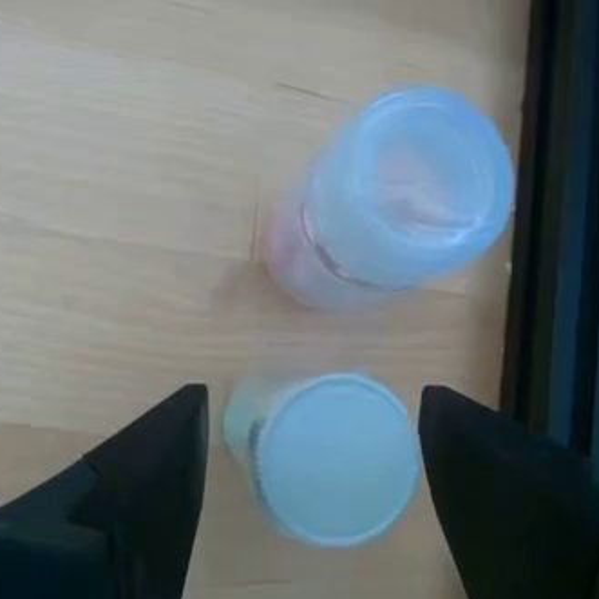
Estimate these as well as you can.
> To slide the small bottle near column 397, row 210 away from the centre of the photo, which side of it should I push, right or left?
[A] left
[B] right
A
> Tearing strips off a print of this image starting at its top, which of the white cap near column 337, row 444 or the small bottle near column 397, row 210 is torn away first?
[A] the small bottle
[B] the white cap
A
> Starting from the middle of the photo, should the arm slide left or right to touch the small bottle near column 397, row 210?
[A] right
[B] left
A
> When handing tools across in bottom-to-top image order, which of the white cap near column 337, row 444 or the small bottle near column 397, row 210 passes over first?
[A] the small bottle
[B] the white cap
B
